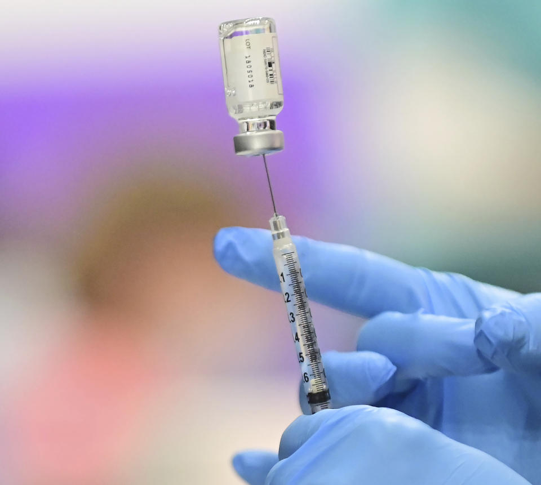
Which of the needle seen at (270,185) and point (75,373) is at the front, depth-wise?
the needle seen at (270,185)
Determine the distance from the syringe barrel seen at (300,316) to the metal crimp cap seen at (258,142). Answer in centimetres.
about 5.2 centimetres
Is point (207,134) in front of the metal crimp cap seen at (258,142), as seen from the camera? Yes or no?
no
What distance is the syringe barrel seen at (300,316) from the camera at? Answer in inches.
about 11.5 inches
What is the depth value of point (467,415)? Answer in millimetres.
about 326 millimetres
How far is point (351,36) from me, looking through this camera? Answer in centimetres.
about 41.5 centimetres
